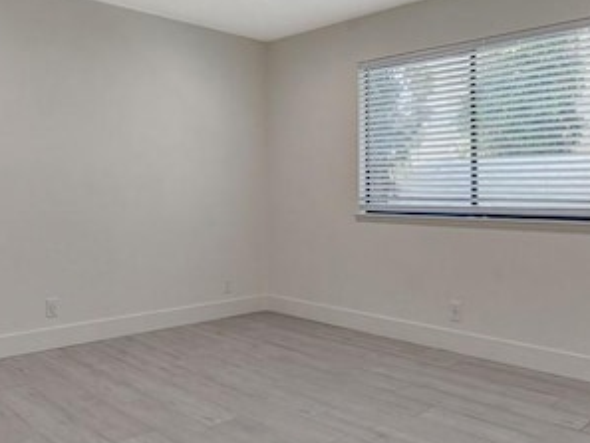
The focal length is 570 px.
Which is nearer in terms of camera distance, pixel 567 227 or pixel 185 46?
pixel 567 227

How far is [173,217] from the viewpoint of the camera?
16.0 ft

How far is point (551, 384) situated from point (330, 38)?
3252 millimetres

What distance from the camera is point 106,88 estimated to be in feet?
14.4

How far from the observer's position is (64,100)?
164 inches

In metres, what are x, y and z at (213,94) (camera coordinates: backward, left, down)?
(-5.16, 0.76, -1.18)

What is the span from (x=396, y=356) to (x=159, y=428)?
189 cm

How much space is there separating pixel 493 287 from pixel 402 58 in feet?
6.18

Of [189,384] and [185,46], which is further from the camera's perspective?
[185,46]

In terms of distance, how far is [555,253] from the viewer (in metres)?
3.76

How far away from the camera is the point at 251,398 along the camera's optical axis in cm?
327

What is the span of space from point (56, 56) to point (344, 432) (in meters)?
3.29

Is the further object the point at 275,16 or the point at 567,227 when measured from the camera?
the point at 275,16

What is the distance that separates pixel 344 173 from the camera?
197 inches

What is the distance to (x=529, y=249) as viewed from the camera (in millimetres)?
3874

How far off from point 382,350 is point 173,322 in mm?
1791

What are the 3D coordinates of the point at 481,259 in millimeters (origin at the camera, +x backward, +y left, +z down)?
(-4108, -1309, 256)

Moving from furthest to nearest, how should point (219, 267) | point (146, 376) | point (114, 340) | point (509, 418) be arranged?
point (219, 267) → point (114, 340) → point (146, 376) → point (509, 418)

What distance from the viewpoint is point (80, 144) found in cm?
427

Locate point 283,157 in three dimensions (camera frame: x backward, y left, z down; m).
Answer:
(-5.53, 0.13, -0.63)

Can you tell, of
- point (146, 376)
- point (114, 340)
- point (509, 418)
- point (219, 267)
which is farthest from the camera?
point (219, 267)

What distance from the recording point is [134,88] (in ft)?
15.0

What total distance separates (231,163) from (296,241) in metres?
0.96
